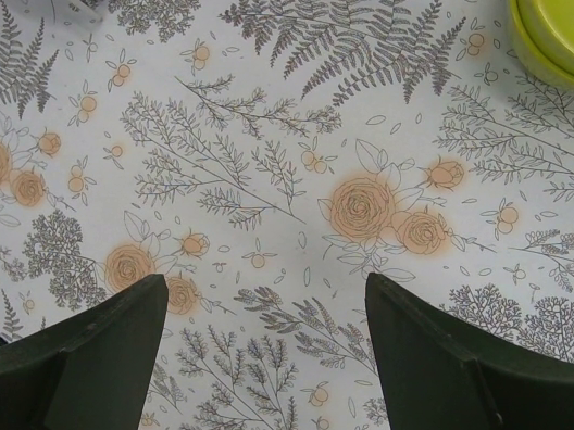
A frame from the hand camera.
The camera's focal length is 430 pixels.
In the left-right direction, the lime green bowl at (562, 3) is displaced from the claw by 15.4 centimeters right.
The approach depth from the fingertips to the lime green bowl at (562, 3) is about 15.1 centimeters.
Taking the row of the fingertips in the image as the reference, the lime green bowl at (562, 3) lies above it.
